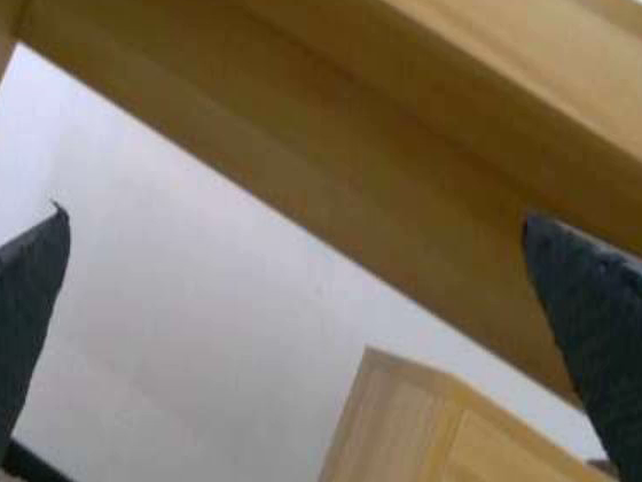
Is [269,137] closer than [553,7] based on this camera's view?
No

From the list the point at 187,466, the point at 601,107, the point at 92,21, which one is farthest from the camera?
the point at 187,466

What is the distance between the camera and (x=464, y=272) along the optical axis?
838mm

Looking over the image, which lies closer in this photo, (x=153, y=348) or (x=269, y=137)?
(x=269, y=137)

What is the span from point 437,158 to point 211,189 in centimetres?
49.6

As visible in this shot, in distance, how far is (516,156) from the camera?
2.194 feet

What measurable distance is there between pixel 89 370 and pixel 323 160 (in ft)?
1.985

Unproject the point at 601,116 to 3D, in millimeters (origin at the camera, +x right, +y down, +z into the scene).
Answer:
(236, -80, 502)

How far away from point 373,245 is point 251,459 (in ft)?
1.498

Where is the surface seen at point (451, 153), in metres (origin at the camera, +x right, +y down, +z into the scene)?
(0.180, -0.093, 0.814)

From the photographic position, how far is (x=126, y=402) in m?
1.083

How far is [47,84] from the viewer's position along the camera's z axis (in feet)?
3.640

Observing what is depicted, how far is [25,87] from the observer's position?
110.9 centimetres

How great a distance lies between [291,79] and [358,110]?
105 mm

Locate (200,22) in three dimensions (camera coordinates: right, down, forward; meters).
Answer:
(-0.187, -0.251, 0.832)

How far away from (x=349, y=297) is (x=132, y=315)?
441 millimetres

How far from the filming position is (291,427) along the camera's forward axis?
43.41 inches

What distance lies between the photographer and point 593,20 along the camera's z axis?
0.513 m

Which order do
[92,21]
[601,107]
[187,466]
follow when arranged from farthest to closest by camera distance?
1. [187,466]
2. [92,21]
3. [601,107]

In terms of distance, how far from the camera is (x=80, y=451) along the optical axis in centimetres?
107.0

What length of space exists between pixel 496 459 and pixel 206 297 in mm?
760

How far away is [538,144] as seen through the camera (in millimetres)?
595

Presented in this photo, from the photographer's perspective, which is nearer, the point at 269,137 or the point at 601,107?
the point at 601,107
